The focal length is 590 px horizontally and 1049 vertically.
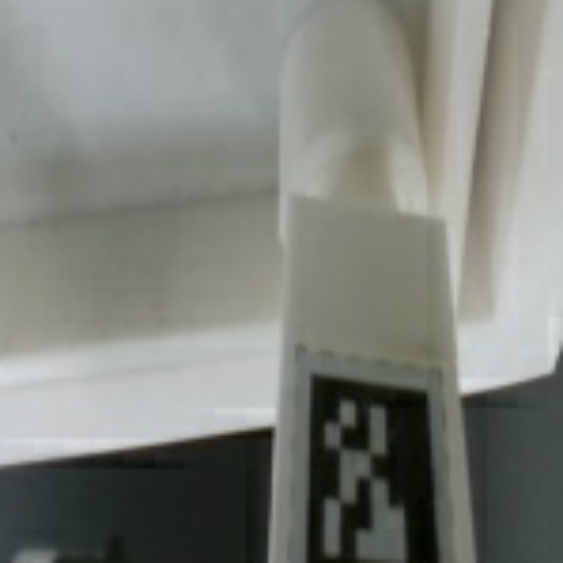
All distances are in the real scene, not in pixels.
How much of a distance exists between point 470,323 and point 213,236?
0.225ft

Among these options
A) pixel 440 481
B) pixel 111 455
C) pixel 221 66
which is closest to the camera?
pixel 440 481

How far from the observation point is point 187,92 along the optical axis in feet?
0.490

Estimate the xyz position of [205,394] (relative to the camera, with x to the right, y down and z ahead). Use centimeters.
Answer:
(-2.0, 1.7, 16.3)

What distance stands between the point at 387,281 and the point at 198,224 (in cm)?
7.0

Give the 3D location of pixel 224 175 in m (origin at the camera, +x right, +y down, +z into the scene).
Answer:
(-0.015, -0.016, 0.162)

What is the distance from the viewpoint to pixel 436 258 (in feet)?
0.354

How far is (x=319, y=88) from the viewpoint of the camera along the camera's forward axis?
0.415 feet

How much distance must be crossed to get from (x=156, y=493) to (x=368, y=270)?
16.7 centimetres

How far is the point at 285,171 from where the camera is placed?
0.132 meters

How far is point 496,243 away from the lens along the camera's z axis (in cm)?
14.0

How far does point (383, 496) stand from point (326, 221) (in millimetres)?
32

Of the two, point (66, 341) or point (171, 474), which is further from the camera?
point (171, 474)

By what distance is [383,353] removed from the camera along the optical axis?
0.101 m

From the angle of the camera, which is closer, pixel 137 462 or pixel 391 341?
pixel 391 341

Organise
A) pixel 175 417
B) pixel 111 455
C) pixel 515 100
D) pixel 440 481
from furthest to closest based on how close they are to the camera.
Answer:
1. pixel 111 455
2. pixel 175 417
3. pixel 515 100
4. pixel 440 481

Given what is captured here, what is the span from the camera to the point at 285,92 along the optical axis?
0.456ft

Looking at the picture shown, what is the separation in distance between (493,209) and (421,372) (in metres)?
0.052

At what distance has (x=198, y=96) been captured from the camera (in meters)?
0.150

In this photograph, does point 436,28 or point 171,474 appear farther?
point 171,474

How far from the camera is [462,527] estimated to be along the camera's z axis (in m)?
0.090

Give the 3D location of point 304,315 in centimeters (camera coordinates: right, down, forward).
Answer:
(0.4, 0.3, 10.3)

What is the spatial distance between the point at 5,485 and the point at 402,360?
7.75 inches
